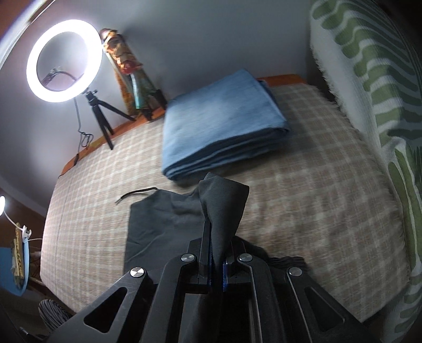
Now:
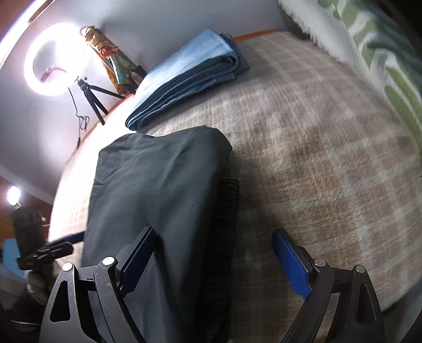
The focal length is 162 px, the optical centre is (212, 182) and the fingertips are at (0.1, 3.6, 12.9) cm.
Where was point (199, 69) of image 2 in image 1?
[255, 135]
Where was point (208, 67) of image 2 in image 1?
[263, 135]
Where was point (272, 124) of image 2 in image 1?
[317, 207]
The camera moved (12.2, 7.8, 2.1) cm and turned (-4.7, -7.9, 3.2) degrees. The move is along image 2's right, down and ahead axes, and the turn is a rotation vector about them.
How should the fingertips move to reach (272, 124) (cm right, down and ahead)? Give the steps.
Match in image 1: (317, 207)
Lens distortion: too large to triangulate
Depth by eye ≈ 16.4 cm
Right of the camera ≈ 6.8 cm
Down from the camera ≈ -6.5 cm
From the fingertips = (right, down, depth) − fingertips = (6.8, -6.5, 16.4) − (0.1, 3.6, 12.9) = (6.7, -10.1, 3.5) cm
Is that point where the fingertips would close? no
